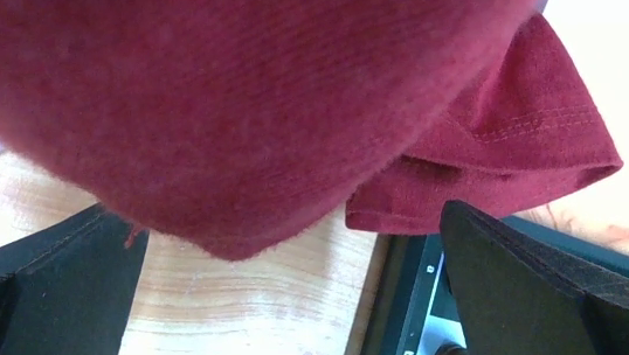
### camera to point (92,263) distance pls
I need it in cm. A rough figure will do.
11

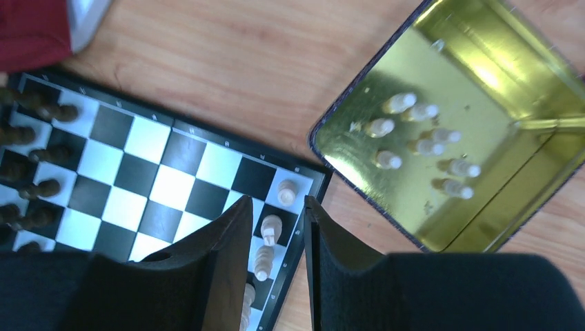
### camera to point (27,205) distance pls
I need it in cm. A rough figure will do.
25

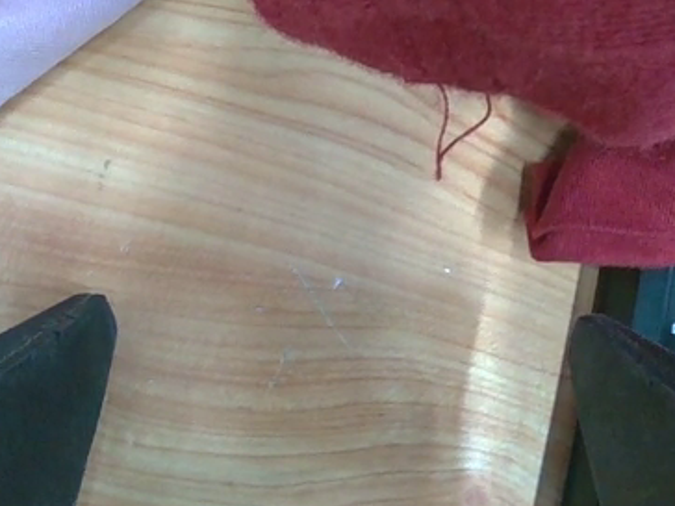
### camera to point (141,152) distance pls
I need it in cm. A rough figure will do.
16

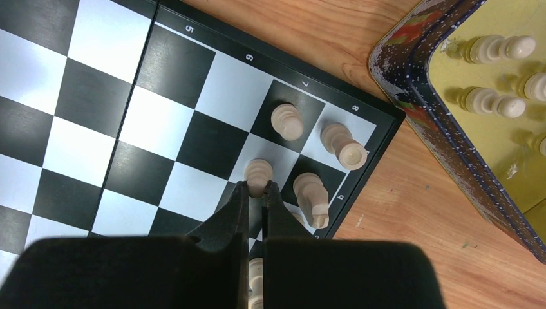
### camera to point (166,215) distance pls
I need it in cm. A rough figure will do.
16

